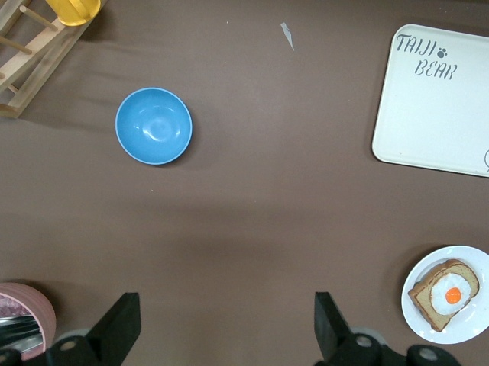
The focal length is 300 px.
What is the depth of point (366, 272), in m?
0.637
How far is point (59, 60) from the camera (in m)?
0.542
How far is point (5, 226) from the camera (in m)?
0.589
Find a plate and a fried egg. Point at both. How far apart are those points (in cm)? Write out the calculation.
Plate: pixel (469, 323), depth ≈ 64.5 cm
Fried egg: pixel (451, 293), depth ≈ 61.7 cm
Offset in the image plane ≈ 9.7 cm
Depth offset = 64.5 - 61.7 = 2.8 cm
Straight-line distance = sqrt(offset in the image plane^2 + depth offset^2) = sqrt(9.7^2 + 2.8^2) = 10.1 cm
